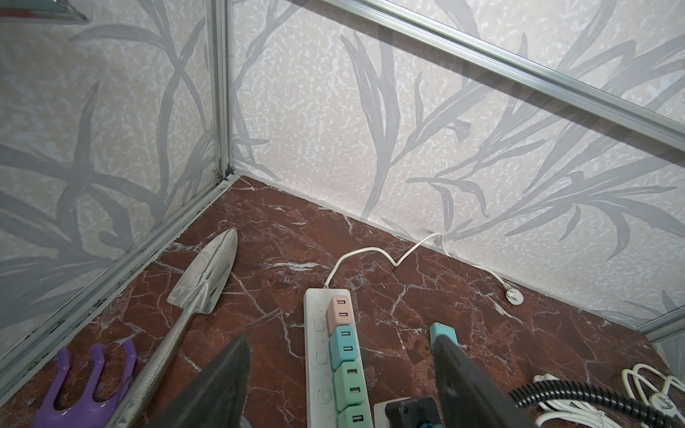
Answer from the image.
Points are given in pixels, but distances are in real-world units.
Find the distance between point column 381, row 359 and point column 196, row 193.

537mm

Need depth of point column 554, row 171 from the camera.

Somewhere near 496mm.

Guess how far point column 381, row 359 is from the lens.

391mm from the camera.

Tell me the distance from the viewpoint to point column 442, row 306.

Close to 503mm.

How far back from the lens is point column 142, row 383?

It's about 266mm away.

